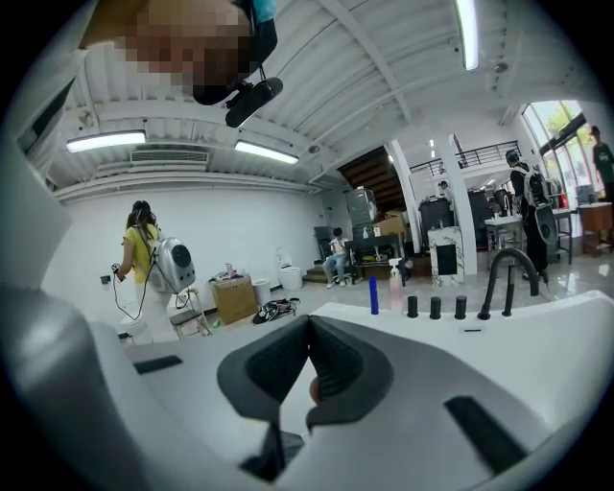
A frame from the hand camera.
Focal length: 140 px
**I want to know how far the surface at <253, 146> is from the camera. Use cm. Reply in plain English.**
I'd say 186 cm.

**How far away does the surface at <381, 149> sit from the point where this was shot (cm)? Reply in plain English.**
Roughly 279 cm from the viewpoint.

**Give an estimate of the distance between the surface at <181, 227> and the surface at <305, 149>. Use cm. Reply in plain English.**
Best guess: 278 cm.

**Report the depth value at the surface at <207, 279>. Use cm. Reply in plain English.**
About 246 cm.

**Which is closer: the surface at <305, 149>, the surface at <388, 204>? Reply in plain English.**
The surface at <305, 149> is nearer.

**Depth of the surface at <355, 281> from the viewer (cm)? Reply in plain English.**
Its depth is about 290 cm.

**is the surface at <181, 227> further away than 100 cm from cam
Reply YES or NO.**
YES

